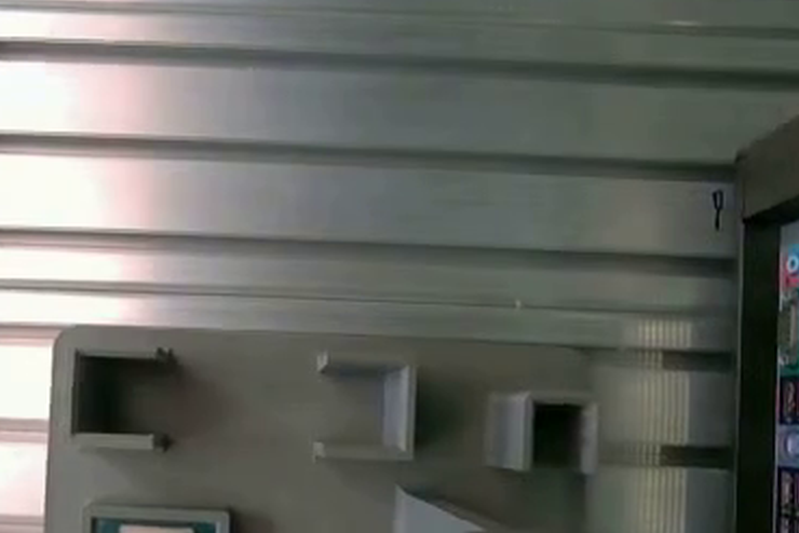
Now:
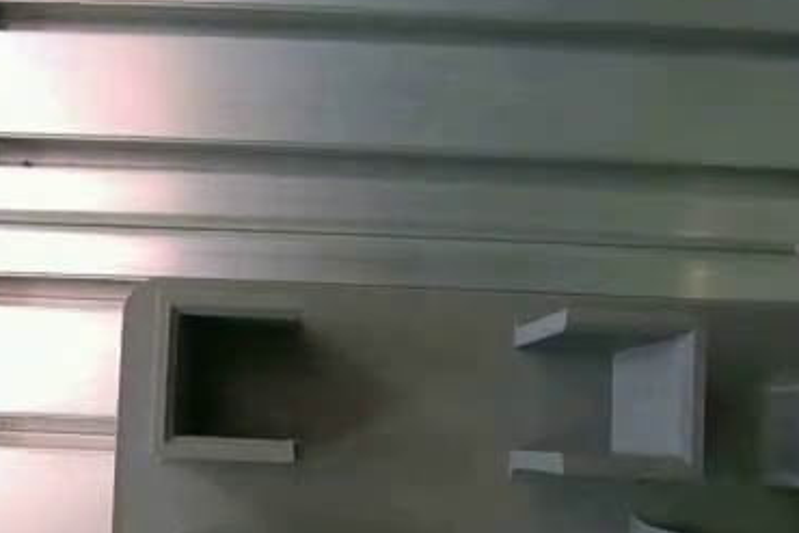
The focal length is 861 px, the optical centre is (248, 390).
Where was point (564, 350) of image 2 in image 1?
[349, 374]
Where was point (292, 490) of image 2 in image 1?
[166, 469]
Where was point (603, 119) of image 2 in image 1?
[383, 215]
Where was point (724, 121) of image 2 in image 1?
[467, 217]
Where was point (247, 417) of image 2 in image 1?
[136, 420]
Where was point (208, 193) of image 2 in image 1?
[112, 266]
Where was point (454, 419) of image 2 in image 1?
[276, 421]
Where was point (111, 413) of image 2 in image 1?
[45, 417]
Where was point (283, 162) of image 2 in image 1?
[164, 245]
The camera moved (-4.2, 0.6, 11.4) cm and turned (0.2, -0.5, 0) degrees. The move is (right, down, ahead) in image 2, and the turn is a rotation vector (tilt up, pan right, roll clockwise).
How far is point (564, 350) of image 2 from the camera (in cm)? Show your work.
In image 1: (349, 374)
Lens distortion: small
Without the rotation = (349, 374) rotated by (-0.2, 0.5, 0) degrees = (357, 377)
Parallax in x = 357 - 564 = -207 px
Pixels from centre = 357 - 248 = 109 px
Depth = (focal length * move right - pixels from centre * move ahead) / parallax = (861 * (-4.2) - 109 * 11.4) / (-207) = (-3616.2 - 1242.6) / (-207) = -4858.8 / (-207) = 23.5 cm
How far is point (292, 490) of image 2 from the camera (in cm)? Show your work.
In image 1: (166, 469)
Lens distortion: small
Without the rotation = (166, 469) rotated by (-0.2, 0.5, 0) degrees = (174, 472)
Parallax in x = 174 - 292 = -118 px
Pixels from centre = 174 - 248 = -74 px
Depth = (focal length * move right - pixels from centre * move ahead) / parallax = (861 * (-4.2) - (-74) * 11.4) / (-118) = (-3616.2 - (-843.6)) / (-118) = -2772.6 / (-118) = 23.5 cm
